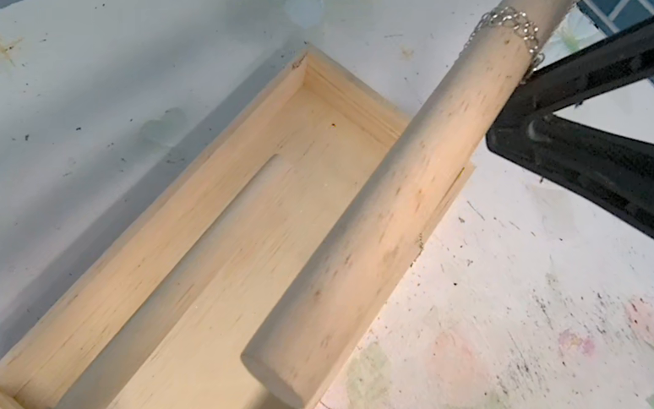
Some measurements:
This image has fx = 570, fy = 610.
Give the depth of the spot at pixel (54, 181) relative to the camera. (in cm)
38.3 cm.

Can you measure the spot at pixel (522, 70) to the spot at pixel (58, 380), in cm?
30.4 cm.

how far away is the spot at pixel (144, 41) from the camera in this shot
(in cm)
44.0 cm.

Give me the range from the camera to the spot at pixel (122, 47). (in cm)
43.4 cm.

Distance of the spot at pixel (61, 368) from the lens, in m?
0.334 m.

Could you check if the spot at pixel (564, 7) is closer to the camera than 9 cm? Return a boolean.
False

